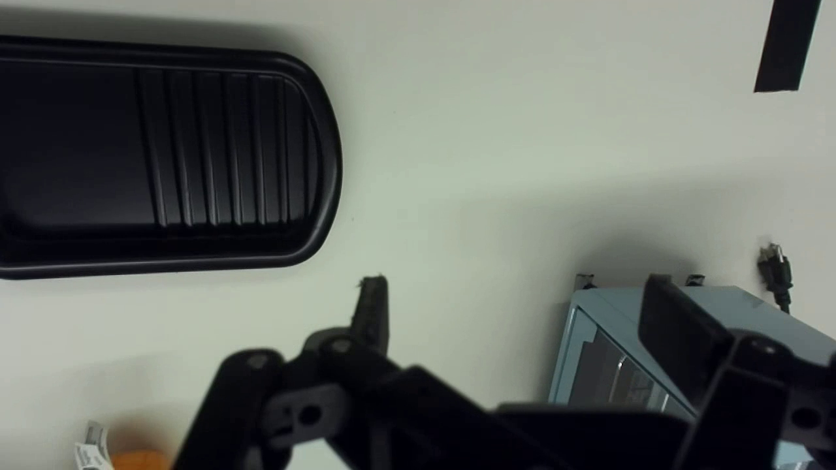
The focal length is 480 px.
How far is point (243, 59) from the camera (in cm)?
30.5
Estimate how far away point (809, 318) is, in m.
0.573
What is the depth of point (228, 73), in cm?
31.2
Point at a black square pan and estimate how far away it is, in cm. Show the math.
Location: (170, 157)
Edge pixels: (171, 46), (171, 271)
Span in the image = 271 - 46 = 225 px
True span ≈ 15.3 cm
Distance = focal length · true span / span in the image = 480 · 15.3 / 225 = 32.6 cm
